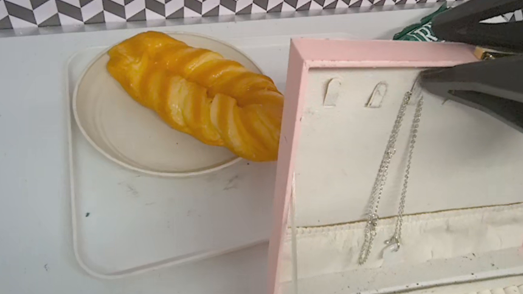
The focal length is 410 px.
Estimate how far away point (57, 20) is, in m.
0.524
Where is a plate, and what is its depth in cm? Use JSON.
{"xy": [123, 129], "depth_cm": 42.1}
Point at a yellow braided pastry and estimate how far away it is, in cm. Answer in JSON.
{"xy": [205, 93], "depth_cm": 40.9}
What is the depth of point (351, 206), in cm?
27.3
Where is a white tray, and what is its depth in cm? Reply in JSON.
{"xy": [148, 223], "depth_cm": 36.4}
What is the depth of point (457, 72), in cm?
21.5
